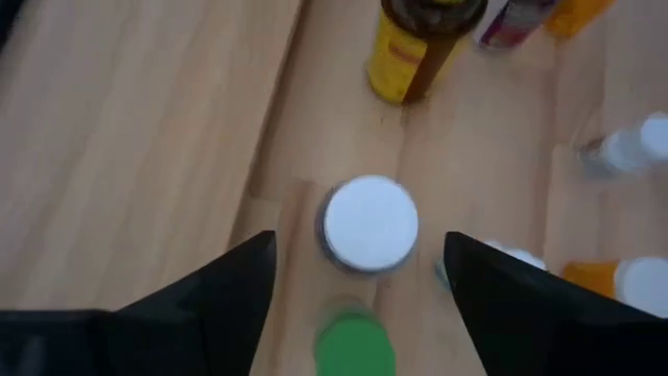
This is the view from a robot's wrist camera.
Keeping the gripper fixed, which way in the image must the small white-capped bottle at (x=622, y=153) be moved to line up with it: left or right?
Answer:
Left.
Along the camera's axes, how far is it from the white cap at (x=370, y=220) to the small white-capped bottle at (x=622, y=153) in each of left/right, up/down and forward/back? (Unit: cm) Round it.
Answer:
Right: 21 cm / up: 5 cm / forward: 9 cm.
